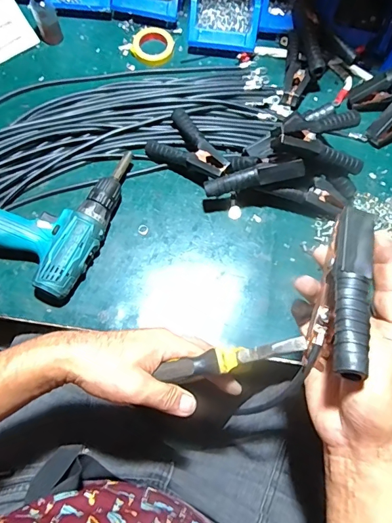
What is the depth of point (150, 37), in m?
0.707
